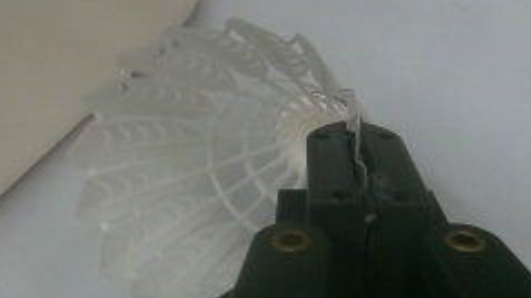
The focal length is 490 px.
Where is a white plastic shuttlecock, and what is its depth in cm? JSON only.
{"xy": [189, 150], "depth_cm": 15.6}
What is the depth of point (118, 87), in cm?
16.2
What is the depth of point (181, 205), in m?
0.149
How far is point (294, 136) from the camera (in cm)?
15.5
